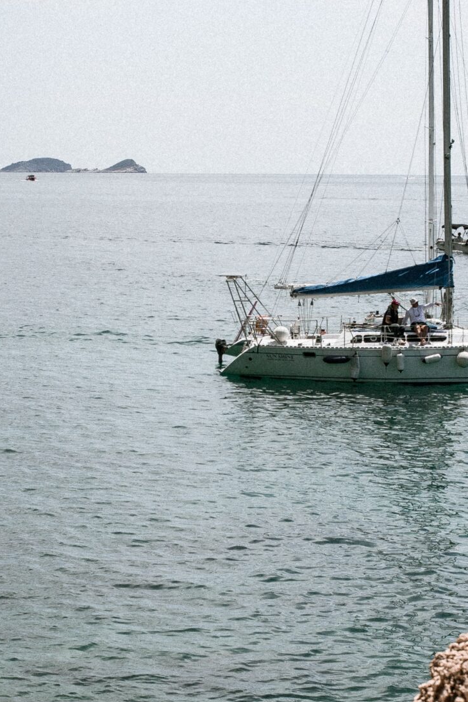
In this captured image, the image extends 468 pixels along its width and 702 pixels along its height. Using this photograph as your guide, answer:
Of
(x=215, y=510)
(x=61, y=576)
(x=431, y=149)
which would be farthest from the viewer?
(x=431, y=149)

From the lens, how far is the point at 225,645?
19.6 m

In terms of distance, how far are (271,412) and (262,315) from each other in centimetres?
899

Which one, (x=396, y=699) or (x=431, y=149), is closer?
(x=396, y=699)

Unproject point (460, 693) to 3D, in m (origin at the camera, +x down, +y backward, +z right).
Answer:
(1.69, -5.96, 1.12)

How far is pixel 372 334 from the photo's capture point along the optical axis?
1757 inches

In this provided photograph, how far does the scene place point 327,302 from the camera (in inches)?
2653

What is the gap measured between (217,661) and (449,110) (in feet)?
98.4

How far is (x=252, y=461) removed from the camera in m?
33.6

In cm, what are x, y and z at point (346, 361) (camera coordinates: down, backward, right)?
(39, -4343, 398)

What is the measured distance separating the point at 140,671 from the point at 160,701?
1179 millimetres

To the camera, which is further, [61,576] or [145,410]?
[145,410]

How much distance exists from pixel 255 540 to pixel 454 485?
7081 mm

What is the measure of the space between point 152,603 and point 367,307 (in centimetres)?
4709

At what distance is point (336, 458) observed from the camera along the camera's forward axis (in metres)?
34.1

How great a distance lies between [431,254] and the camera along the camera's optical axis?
47219mm

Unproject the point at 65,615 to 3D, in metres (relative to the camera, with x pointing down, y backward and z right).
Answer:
(4.58, -20.82, -2.91)

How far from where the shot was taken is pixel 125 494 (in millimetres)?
29545

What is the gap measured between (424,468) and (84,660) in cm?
1569

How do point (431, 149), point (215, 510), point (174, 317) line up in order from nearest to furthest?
point (215, 510), point (431, 149), point (174, 317)

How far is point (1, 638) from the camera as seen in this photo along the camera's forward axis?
19.7 meters

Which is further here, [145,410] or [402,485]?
[145,410]

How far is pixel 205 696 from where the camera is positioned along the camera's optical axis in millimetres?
17503
